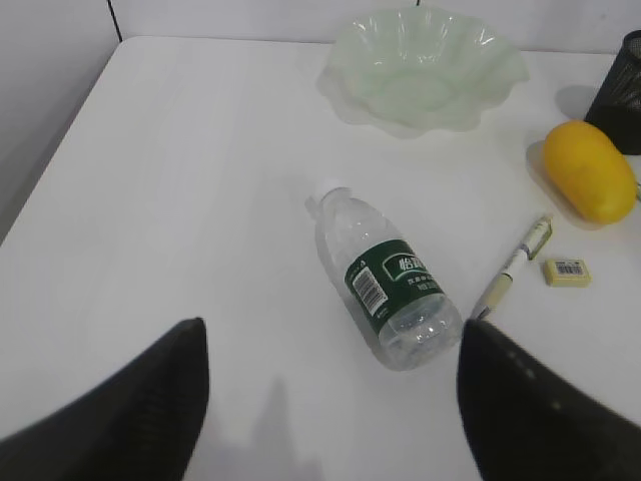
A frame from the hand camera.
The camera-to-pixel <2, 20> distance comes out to 516 mm.
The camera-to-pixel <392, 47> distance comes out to 608 mm.
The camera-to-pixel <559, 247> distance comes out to 445 mm.
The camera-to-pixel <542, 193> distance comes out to 488 mm.
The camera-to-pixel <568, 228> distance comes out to 459 mm.
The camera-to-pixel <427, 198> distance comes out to 481 mm.
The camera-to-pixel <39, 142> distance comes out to 606 mm.
